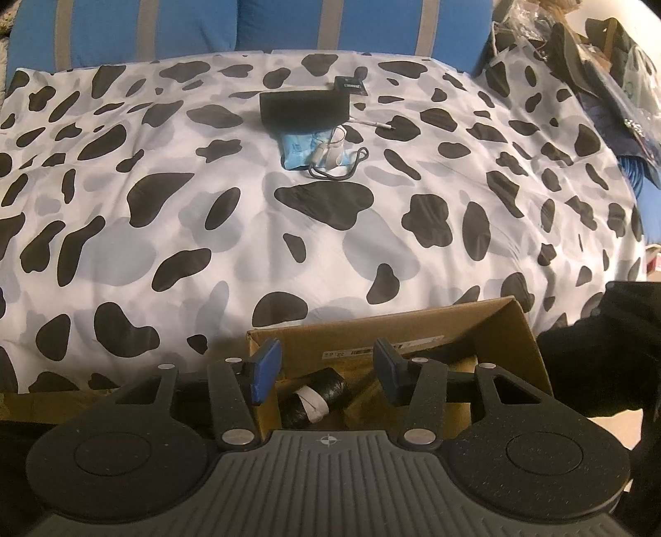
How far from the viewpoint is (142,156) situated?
0.312 m

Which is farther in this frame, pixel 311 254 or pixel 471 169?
pixel 471 169

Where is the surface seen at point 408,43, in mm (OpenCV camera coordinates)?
(178, -517, 521)

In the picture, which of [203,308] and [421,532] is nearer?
[421,532]

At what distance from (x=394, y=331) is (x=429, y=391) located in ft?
0.615

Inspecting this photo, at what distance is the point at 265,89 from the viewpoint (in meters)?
0.454

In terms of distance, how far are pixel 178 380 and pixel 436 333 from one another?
0.257 m

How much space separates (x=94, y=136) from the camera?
344 mm

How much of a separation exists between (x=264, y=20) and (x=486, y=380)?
697 mm

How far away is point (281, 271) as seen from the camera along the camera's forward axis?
277mm

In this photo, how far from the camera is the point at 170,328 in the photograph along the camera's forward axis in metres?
0.261

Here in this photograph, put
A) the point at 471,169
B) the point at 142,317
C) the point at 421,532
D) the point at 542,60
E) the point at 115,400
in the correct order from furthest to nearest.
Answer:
the point at 542,60, the point at 471,169, the point at 142,317, the point at 115,400, the point at 421,532

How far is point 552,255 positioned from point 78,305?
0.577 meters

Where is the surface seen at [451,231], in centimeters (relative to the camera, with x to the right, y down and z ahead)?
(13.9, -5.1, 32.7)

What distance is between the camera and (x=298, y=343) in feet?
0.825

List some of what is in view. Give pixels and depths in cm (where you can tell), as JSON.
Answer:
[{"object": "black case", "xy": [303, 108], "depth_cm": 34.4}, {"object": "cardboard box", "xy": [512, 326], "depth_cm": 27.0}, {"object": "cow-print duvet", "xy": [206, 231], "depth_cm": 27.5}, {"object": "cord", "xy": [318, 152]}, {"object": "small black box", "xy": [351, 84], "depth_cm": 46.4}]

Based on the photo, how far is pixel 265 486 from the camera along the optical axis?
1.74 inches

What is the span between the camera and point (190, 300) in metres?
0.256
